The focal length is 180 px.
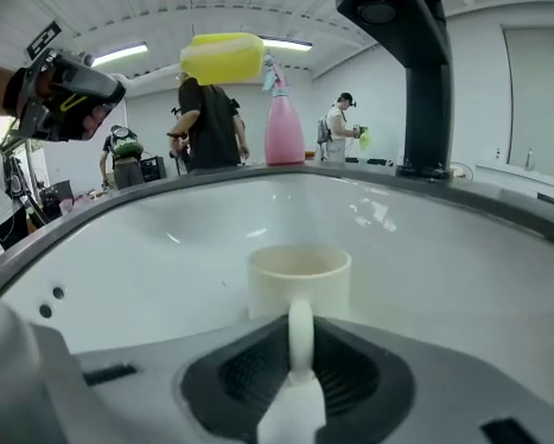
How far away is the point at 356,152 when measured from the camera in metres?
3.21

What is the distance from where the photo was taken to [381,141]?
2611 mm

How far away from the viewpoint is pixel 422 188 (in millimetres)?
104

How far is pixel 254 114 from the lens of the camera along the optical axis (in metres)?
3.89

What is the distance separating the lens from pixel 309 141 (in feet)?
14.06

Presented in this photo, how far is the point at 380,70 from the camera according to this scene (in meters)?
2.17

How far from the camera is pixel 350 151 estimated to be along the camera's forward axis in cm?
336.4

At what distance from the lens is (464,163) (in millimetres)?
1422

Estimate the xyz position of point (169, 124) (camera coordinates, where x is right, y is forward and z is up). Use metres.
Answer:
(-2.402, 3.450, 2.122)

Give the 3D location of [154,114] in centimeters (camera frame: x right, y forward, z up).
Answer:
(-272.6, 329.5, 232.6)

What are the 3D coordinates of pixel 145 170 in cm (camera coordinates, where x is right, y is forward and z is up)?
(-259.7, 313.5, 101.2)

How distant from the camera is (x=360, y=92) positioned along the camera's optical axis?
272.2cm
